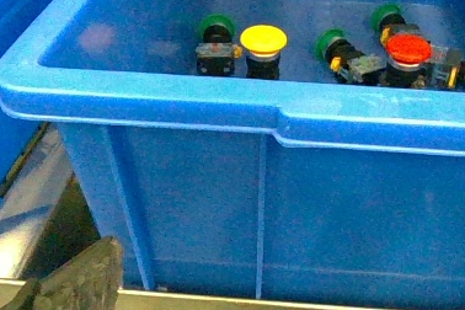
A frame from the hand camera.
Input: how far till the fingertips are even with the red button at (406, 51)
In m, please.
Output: 0.339
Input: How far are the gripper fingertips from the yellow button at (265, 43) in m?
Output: 0.348
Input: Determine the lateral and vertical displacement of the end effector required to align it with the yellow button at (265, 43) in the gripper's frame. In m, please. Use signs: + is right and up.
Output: [-0.018, -0.063]
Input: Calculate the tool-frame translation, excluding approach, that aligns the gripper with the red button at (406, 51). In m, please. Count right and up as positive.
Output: [0.105, -0.068]
